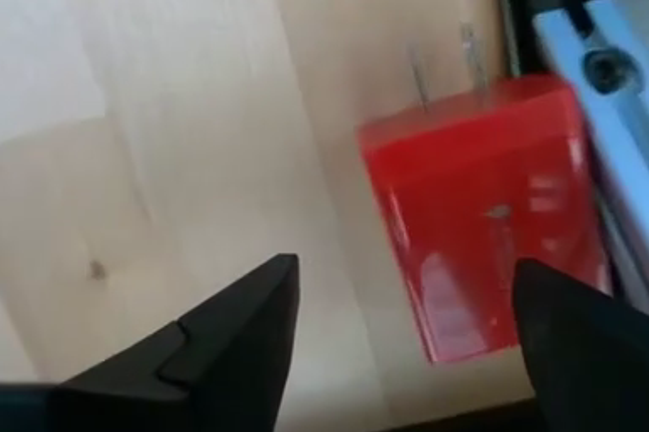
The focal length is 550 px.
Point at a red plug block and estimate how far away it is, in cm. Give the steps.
Pixel: (477, 159)
Opposite edges: (394, 248), (591, 187)
Apparent size = √((591 − 394)² + (248 − 187)²) = 206 px
Actual size ≈ 4.4 cm
Distance = focal length × actual size ÷ apparent size = 550 × 4.4 ÷ 206 = 11.7 cm
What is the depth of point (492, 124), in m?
0.11
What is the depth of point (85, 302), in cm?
14.8
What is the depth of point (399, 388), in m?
0.16
